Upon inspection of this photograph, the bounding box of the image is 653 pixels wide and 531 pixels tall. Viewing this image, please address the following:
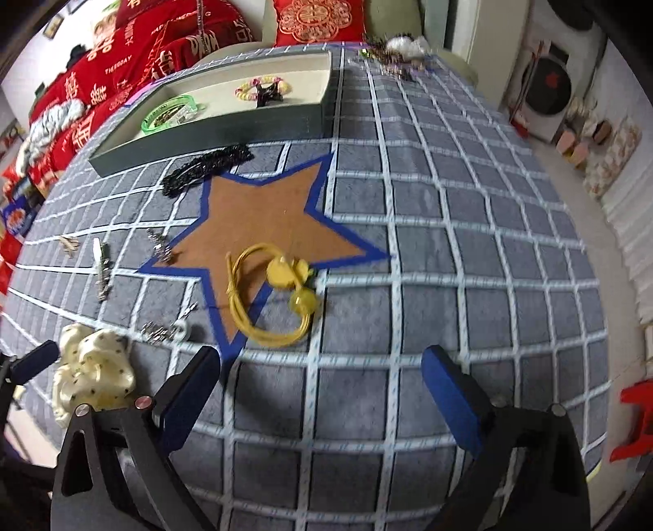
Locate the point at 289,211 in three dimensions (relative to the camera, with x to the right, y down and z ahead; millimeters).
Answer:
(-19, -43, 156)

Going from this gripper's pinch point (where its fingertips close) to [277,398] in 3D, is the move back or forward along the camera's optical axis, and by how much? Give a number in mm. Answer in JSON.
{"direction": "back", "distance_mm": 20}

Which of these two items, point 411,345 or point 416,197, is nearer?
point 411,345

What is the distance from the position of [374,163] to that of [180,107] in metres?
0.278

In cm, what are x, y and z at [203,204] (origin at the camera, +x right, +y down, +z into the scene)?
(-8.6, -5.5, 16.5)

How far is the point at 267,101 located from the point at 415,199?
0.195m

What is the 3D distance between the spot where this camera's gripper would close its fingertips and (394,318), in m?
0.041

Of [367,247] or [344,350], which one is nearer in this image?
[344,350]

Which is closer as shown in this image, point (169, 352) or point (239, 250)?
point (169, 352)

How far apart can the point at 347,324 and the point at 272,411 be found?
0.057 meters

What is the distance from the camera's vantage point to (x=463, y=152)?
0.181 meters

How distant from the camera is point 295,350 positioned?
11.9 centimetres

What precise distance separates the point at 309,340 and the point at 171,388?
0.224ft

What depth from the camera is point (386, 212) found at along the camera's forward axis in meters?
0.151

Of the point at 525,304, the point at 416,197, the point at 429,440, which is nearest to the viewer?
the point at 429,440

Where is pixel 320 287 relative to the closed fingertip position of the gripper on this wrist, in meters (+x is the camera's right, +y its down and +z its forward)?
(-0.001, -0.032, 0.003)

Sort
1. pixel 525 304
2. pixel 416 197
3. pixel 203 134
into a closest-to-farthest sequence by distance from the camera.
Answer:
pixel 525 304
pixel 416 197
pixel 203 134

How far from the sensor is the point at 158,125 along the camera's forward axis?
0.750 ft

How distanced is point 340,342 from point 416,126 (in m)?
0.211

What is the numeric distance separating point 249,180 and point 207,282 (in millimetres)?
84

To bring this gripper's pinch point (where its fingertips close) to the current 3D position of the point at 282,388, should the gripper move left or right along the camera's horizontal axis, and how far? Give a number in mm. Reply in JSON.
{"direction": "left", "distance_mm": 19}

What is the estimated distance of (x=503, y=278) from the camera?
12.6 cm

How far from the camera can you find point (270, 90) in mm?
207

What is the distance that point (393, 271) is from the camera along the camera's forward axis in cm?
13.3

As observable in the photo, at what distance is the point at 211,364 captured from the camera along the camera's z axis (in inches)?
4.04

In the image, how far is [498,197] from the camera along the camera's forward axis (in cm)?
15.6

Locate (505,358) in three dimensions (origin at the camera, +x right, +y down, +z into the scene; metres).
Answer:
(0.104, 0.044, 0.108)
